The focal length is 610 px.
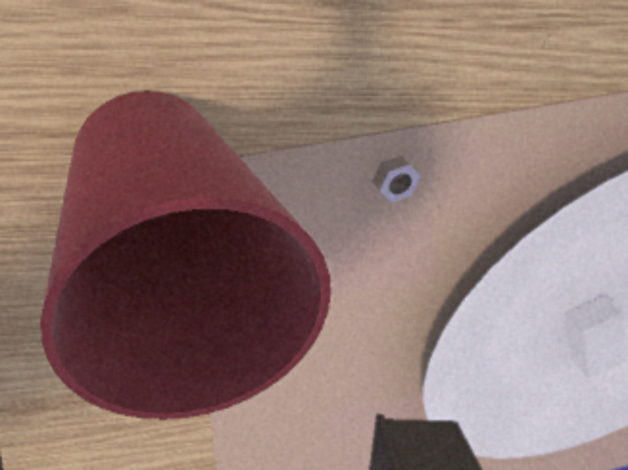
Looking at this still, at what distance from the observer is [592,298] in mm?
376

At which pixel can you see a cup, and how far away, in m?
[173,275], 0.224 m

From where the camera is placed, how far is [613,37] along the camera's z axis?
282mm

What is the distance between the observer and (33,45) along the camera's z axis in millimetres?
199

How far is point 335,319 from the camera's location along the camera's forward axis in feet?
1.05

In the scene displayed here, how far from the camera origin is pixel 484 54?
0.868ft

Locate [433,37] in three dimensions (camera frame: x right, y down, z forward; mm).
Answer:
(43, -74, 252)

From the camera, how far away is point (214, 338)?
20.2 centimetres

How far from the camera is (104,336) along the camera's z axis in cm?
18.6

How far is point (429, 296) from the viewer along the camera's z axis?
335 millimetres

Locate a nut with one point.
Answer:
(398, 187)
